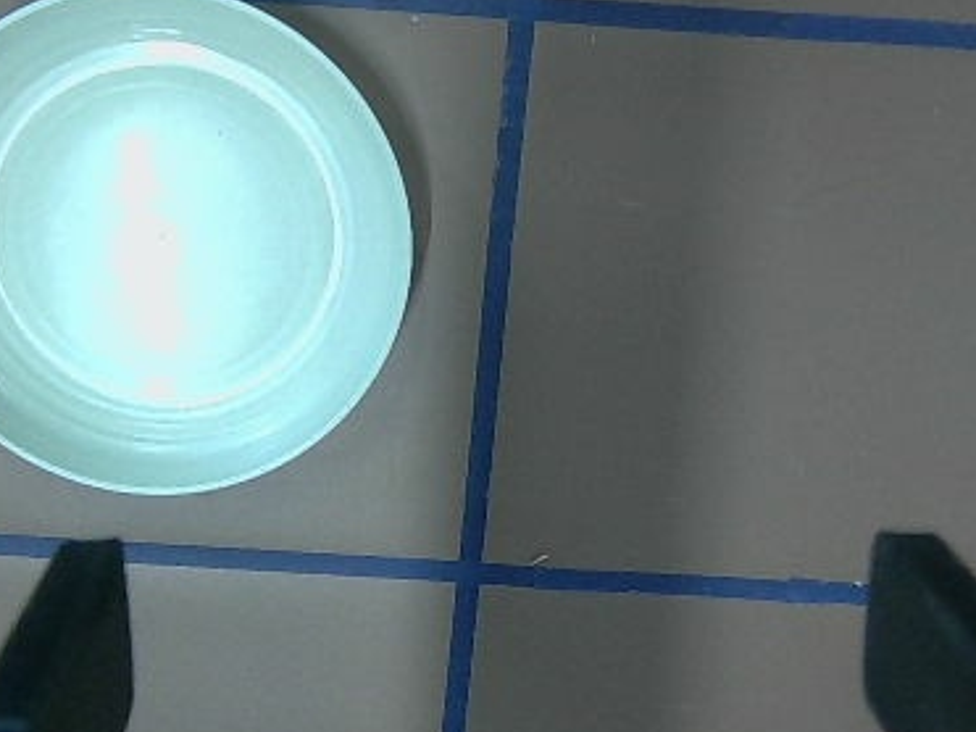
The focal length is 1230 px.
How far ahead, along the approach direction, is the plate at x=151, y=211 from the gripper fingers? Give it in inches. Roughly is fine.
13

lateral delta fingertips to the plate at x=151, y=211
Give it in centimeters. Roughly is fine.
left: 12

